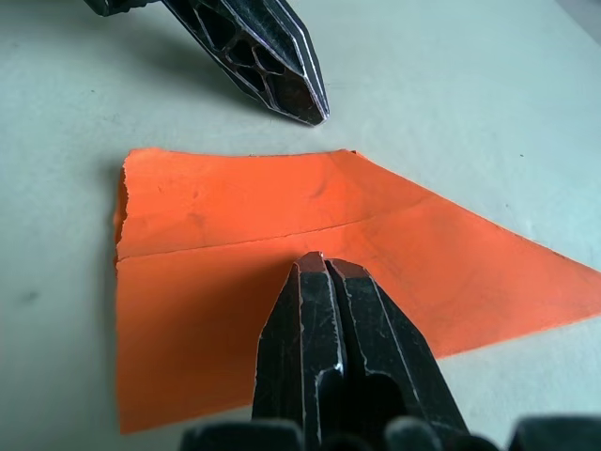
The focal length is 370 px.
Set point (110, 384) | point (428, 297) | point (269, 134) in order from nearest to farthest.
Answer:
point (110, 384) < point (428, 297) < point (269, 134)

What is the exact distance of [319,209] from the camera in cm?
11.8

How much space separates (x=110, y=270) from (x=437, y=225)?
99 mm

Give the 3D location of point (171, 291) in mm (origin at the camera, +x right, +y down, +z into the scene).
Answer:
(-33, 18, 94)

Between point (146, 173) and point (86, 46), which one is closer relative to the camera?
point (146, 173)

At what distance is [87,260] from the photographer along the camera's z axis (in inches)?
3.82

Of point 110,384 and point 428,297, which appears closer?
point 110,384

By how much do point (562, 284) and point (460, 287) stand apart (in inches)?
1.51

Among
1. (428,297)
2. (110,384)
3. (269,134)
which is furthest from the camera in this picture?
(269,134)

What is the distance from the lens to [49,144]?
113mm

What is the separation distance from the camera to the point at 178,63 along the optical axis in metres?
0.14

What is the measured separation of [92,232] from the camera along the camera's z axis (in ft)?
0.34

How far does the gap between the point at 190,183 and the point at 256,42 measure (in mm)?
49

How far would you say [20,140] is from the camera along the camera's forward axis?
0.11 meters

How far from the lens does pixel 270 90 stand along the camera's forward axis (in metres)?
0.13

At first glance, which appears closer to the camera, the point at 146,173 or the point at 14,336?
the point at 14,336

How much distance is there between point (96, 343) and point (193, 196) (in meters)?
0.04

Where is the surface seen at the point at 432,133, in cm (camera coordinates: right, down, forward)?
(5.4, -3.7, 15.0)

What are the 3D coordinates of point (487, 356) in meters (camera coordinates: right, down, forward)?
(0.052, 0.037, 0.101)

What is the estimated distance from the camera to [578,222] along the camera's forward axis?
5.42 inches

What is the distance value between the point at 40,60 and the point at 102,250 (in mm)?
81

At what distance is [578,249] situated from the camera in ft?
0.42
